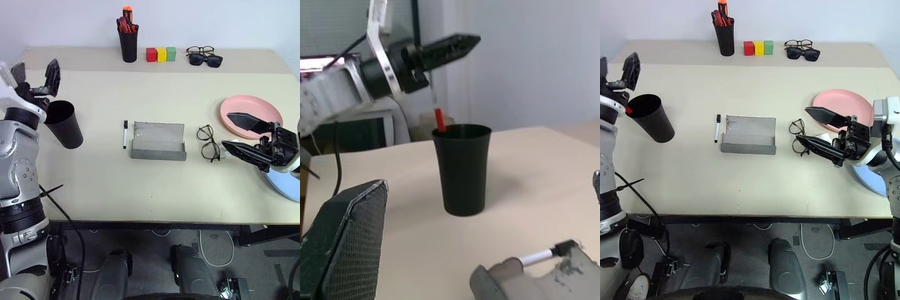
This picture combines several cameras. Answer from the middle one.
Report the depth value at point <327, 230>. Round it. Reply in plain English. Roughly 7 cm from the viewpoint.
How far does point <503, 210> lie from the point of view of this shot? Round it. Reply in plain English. Point <503, 210> sits about 49 cm away.
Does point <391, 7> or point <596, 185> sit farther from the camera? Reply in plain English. Point <391, 7> is farther.
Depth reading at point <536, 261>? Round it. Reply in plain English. About 37 cm.
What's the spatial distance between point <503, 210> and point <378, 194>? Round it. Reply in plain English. About 42 cm.
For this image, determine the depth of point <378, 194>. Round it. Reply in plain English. Depth: 9 cm.
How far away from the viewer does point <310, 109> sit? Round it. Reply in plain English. I'd estimate 39 cm.
